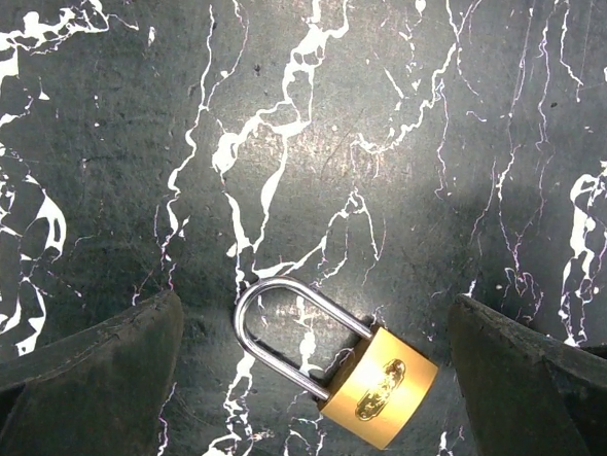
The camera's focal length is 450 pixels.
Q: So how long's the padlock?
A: 4.5 inches or so.
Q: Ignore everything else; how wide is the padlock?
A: Around 1.8 inches across.
